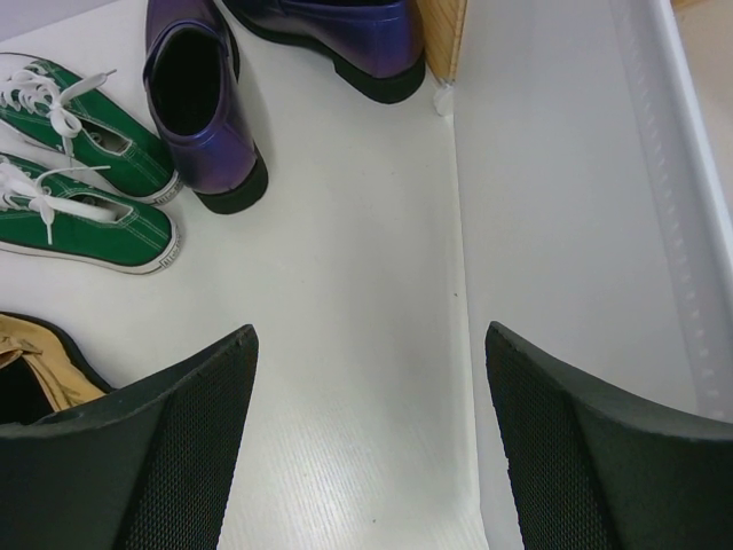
Tap the sneaker near (57, 109) on its left side, camera view. Does the sneaker near (57, 109) end up closer or farther, relative to the purple shoe near (191, 65)?

closer

If the sneaker near (57, 109) were pushed sideways until it fit snugly against the purple shoe near (191, 65), which way would it travel in the photo, right or left?

right

